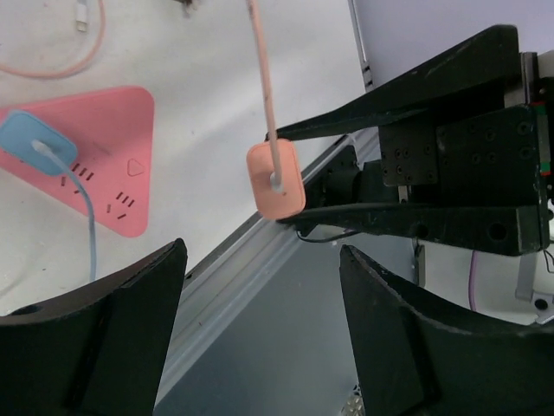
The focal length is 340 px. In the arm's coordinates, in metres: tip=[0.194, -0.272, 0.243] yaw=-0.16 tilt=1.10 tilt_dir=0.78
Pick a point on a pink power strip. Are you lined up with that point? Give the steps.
Pink power strip: pixel (108, 123)
Where the gripper would land if lowered straight down: (88, 217)
Gap right in the picture ≈ 0.012 m
Gap up in the picture ≈ 0.078 m
Picture right, in the arm's axes = (cos(yaw), sin(yaw)) = (cos(-0.16), sin(-0.16)) = (0.987, -0.159)
Picture up, in the arm's axes = (-sin(yaw), cos(yaw)) = (0.159, 0.987)
Move = gap right × picture right + gap up × picture up = 0.012 × (0.987, -0.159) + 0.078 × (0.159, 0.987) = (0.024, 0.075) m
Goal = tip + move = (0.194, -0.272) + (0.024, 0.075) = (0.218, -0.197) m
Distance to move = √(0.024² + 0.075²) = 0.079 m
Lined up (within 0.02 m)? 0.079 ≥ 0.02, so no
